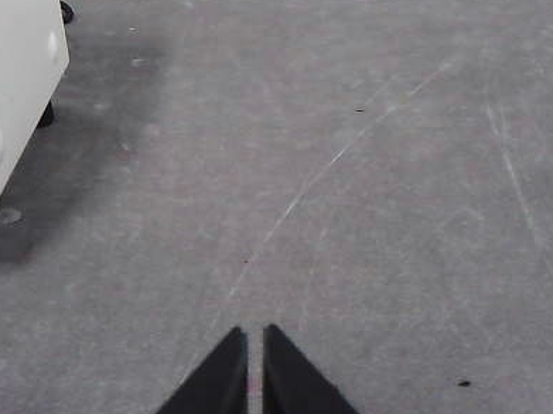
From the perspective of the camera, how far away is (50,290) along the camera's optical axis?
0.292 metres

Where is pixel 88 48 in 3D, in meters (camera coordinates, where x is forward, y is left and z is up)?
(0.532, 0.159, 0.134)

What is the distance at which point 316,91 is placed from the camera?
47.6cm

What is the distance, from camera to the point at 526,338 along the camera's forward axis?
278 millimetres

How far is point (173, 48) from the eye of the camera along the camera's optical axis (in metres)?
0.537

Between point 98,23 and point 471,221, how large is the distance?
39.9 cm

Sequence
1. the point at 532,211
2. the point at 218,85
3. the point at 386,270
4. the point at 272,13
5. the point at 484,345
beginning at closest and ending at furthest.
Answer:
the point at 484,345 < the point at 386,270 < the point at 532,211 < the point at 218,85 < the point at 272,13

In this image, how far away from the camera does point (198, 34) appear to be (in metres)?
0.566

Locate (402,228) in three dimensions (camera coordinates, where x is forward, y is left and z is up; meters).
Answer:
(0.338, -0.066, -0.011)

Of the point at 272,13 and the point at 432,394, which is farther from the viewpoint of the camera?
the point at 272,13

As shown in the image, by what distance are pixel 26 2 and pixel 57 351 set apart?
189 mm

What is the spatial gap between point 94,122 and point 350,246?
206 mm

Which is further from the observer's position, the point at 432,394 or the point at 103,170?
the point at 103,170

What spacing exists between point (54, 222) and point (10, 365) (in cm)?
9.7

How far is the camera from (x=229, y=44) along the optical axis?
0.549 metres

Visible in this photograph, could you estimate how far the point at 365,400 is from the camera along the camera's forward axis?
0.249 meters

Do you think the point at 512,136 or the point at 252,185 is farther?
the point at 512,136

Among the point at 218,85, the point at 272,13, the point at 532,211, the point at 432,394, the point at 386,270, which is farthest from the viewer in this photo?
the point at 272,13

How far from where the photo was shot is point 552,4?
0.649 metres

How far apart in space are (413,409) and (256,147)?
20.5 centimetres

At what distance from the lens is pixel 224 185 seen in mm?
368

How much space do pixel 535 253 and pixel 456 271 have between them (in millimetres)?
45

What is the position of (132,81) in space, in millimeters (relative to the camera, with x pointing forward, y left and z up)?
(481, 110, 96)
